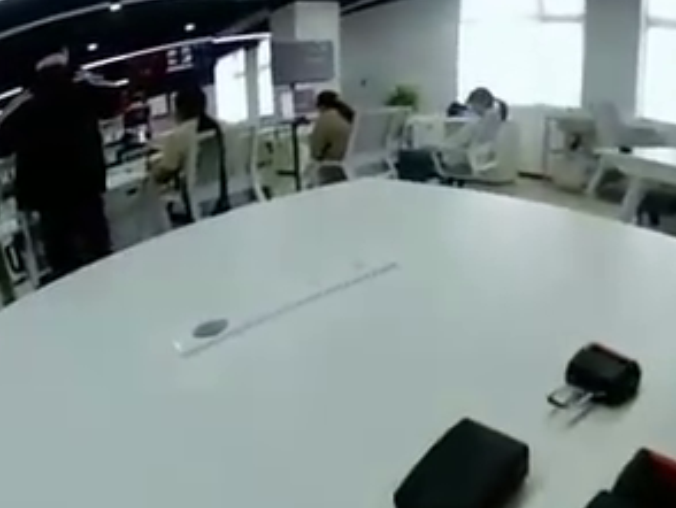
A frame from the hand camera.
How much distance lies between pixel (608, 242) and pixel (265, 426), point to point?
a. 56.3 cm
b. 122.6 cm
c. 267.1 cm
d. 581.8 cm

a

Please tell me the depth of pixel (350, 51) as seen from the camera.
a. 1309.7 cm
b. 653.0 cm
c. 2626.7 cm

b

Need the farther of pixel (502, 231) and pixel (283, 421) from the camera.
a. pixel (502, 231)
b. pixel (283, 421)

a

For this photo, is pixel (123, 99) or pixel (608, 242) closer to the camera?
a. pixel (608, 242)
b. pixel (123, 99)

a

